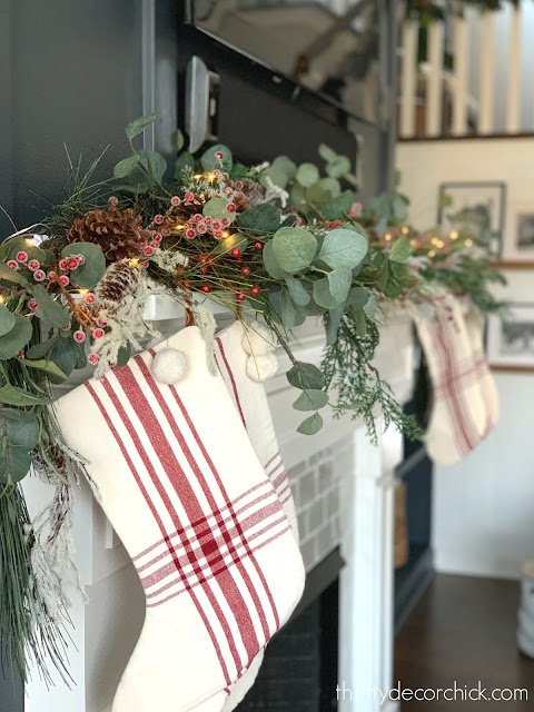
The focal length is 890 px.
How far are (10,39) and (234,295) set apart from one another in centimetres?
42

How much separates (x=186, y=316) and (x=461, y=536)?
3.19 meters

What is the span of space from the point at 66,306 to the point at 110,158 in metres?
0.37

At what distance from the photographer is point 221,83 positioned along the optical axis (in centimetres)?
158

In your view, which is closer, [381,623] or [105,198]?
[105,198]

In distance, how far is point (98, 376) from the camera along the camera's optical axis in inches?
40.3

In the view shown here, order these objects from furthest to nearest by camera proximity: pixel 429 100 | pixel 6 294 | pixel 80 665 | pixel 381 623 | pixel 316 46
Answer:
pixel 429 100
pixel 381 623
pixel 316 46
pixel 80 665
pixel 6 294

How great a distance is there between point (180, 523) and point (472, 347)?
1961 millimetres

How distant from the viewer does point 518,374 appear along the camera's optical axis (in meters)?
3.88

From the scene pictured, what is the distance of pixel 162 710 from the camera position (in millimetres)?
1062

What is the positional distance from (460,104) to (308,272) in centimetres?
298

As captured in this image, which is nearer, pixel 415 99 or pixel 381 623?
pixel 381 623

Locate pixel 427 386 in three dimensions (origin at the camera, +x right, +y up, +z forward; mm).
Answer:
(490, -93, 2709)

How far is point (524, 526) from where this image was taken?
394cm

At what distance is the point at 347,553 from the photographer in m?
2.27

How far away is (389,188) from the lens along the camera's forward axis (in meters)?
2.78

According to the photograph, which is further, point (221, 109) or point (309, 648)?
point (309, 648)

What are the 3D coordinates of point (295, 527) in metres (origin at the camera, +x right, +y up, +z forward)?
(0.04, -0.25, 1.28)

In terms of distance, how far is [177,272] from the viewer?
108 cm

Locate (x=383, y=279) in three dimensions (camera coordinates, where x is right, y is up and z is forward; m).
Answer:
(0.16, 0.11, 1.23)

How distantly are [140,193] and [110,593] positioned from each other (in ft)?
1.76

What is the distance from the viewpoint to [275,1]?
5.83 feet

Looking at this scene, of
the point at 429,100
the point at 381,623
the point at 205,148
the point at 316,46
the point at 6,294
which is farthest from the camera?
the point at 429,100
